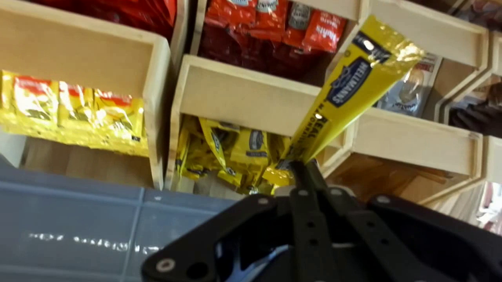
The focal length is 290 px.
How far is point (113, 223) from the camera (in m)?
0.40
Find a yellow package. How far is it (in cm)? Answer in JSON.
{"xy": [382, 56], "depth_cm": 11.3}
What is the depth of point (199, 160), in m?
0.30
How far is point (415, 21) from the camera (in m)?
0.32
